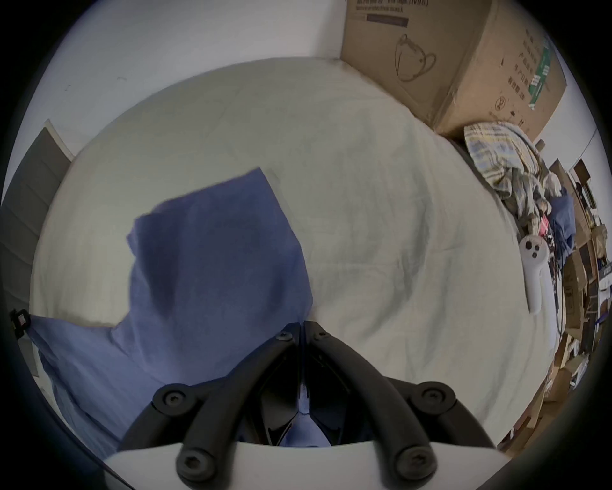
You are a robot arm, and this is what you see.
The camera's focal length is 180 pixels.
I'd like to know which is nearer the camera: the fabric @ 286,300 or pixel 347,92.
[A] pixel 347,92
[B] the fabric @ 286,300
B

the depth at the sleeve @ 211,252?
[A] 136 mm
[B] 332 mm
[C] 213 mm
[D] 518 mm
A

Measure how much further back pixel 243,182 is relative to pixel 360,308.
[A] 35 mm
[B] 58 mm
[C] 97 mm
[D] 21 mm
A

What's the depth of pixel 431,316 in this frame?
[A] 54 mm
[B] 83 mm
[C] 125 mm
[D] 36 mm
C

